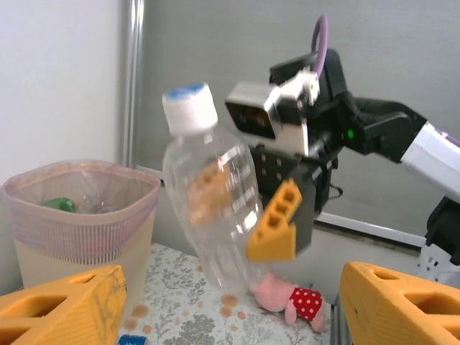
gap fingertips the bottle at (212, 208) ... 96 millimeters
